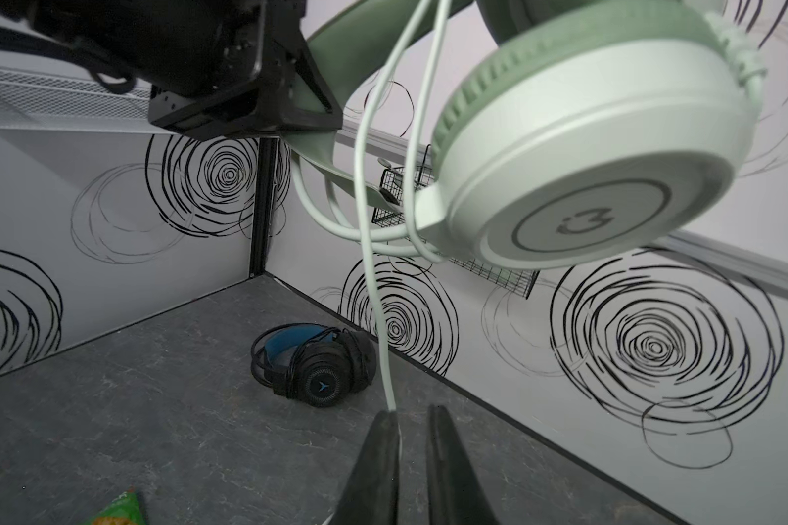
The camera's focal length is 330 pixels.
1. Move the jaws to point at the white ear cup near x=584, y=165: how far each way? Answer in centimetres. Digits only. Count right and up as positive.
(4.7, 6.3)
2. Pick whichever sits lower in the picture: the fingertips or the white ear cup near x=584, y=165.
the fingertips
